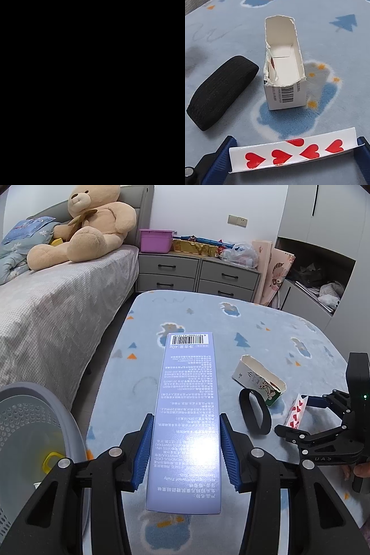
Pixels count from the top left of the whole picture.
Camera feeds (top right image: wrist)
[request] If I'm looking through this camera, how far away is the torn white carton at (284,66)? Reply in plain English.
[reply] The picture puts the torn white carton at (284,66) at a depth of 11.6 centimetres.
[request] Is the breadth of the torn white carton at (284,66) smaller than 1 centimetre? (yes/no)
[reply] No.
